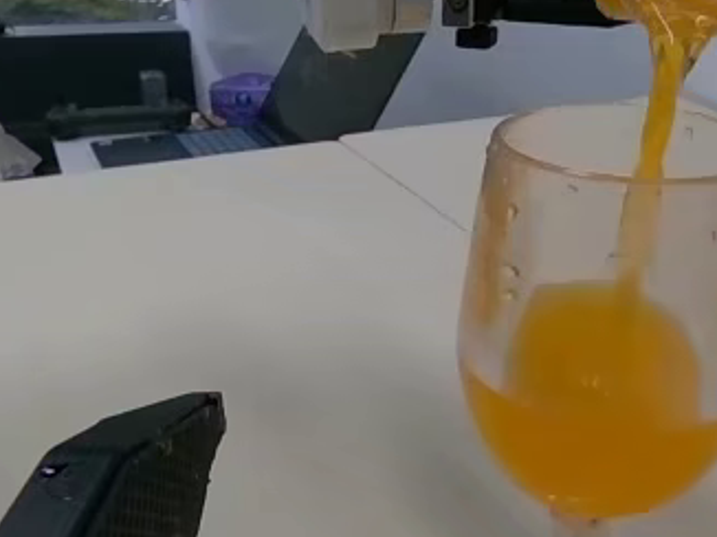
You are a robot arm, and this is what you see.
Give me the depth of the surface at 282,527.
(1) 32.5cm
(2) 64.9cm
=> 1
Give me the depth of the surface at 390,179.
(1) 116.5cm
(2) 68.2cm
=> 2
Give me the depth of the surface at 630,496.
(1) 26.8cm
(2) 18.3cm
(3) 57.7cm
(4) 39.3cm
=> 2
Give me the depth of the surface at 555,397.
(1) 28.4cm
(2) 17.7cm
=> 2
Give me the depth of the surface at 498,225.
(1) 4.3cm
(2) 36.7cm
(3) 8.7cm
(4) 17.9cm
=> 4
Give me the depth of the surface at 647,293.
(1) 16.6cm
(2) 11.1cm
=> 1
